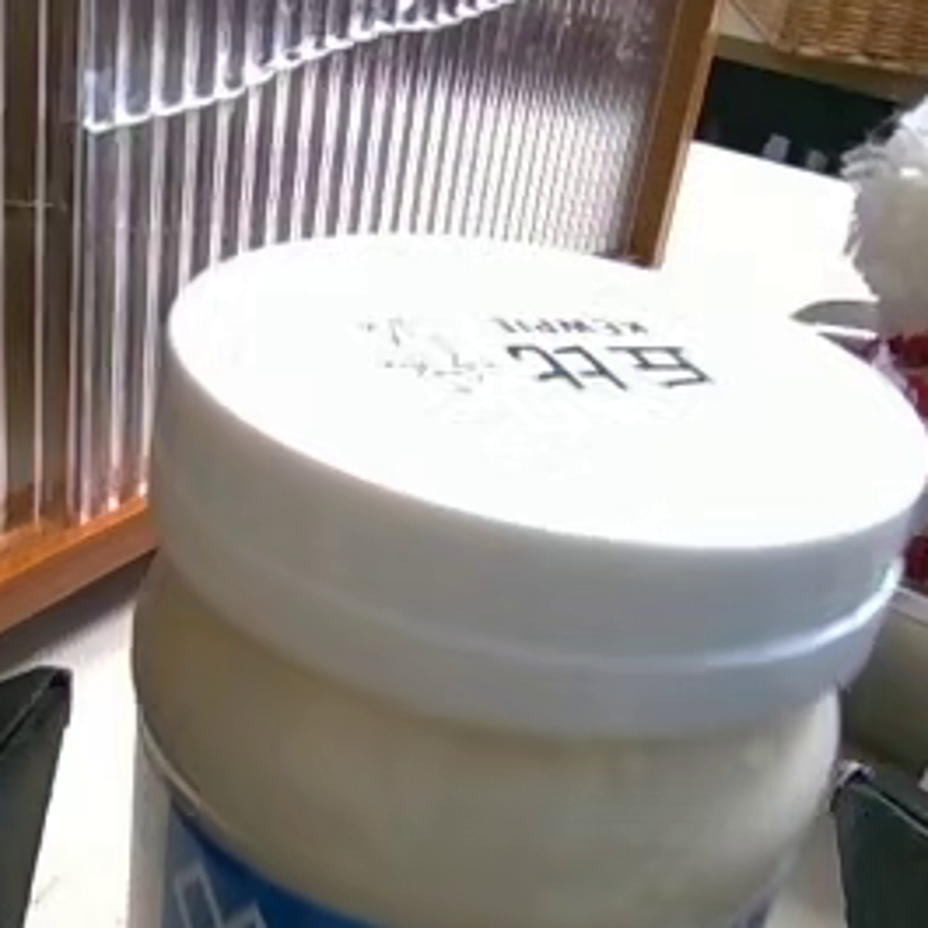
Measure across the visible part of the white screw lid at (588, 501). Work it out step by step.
Physical size ≈ 5.2 cm
Edges: (157, 415), (899, 563)
Size in pixels = √((899 - 157)² + (563 - 415)²) = 757 px
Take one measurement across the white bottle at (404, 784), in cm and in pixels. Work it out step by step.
Physical size ≈ 5.1 cm
Edges: (143, 757), (805, 826)
Size in pixels = √((805 - 143)² + (826 - 757)²) = 666 px
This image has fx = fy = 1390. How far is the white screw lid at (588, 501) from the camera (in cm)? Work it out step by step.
Depth = focal length · physical size / size in pixels = 1390 · 5.2 / 757 = 9.5 cm
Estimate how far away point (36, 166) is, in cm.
19.4
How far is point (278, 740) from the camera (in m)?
0.10
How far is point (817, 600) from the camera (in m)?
0.09
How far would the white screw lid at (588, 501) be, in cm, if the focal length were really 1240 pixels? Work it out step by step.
Depth = focal length · physical size / size in pixels = 1240 · 5.2 / 757 = 8.5 cm
